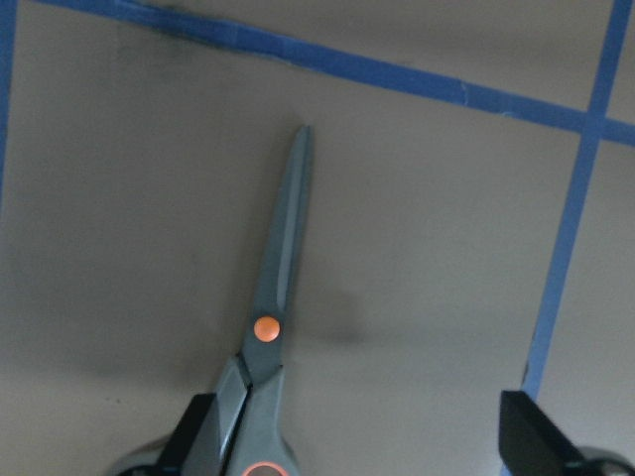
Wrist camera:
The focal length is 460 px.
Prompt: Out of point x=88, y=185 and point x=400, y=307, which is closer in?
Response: point x=88, y=185

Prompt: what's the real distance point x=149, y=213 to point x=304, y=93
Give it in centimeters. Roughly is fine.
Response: 8

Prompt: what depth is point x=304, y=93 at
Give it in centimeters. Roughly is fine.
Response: 18

